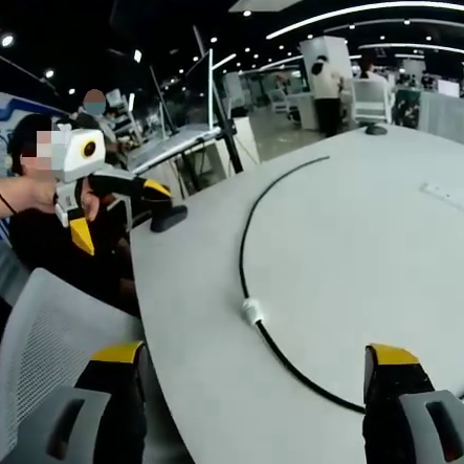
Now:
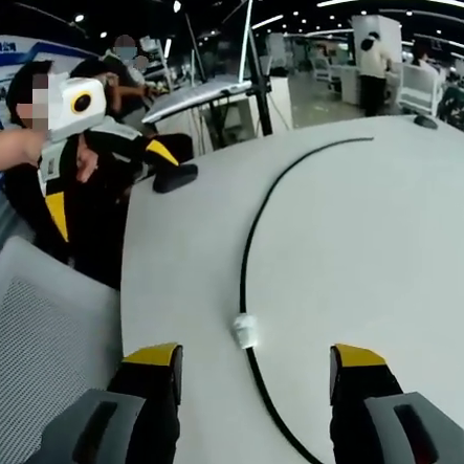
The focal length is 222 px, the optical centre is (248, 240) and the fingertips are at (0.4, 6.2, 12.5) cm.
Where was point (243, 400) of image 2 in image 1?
[259, 360]
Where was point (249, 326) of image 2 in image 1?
[254, 305]
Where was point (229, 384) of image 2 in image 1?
[248, 353]
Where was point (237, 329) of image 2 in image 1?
[245, 310]
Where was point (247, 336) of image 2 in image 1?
[255, 314]
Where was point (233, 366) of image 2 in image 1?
[246, 338]
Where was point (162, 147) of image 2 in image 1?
[158, 184]
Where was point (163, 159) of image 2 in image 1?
[162, 194]
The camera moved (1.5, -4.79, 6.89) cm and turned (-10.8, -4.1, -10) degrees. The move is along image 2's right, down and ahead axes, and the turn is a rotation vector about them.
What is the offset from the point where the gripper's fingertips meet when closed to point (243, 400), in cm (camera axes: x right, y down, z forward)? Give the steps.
In image 1: (259, 360)
Lens distortion: too large to triangulate
Depth ~ 15.4 cm
Right of the camera ~ -0.4 cm
Down from the camera ~ 13.7 cm
Offset = (right, down, depth) - fingertips = (-0.4, 13.7, 15.4) - (0.4, 6.2, 12.5) = (-0.8, 7.5, 2.9) cm
If I closed now, would that point be between the fingertips? no
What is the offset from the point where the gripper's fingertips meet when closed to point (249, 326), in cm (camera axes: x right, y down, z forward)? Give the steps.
In image 1: (254, 305)
Lens distortion: small
Corrected for the turn = (254, 305) rotated by (10.8, 4.1, 10) degrees = (262, 263)
Disparity in y = 263 - 326 = -63 px
Pixels from centre = 263 - 240 = 23 px
Depth = (focal length * move down - pixels from centre * move ahead) / disparity = (222 * (-4.79) - 23 * 6.89) / (-63) = (-1063.38 - 158.47) / (-63) = -1221.85 / (-63) = 19.4 cm
Right of the camera ~ 0.1 cm
Down from the camera ~ 7.9 cm
Offset = (right, down, depth) - fingertips = (0.1, 7.9, 19.4) - (0.4, 6.2, 12.5) = (-0.3, 1.7, 6.9) cm
If I closed now, would that point be between the fingertips? no
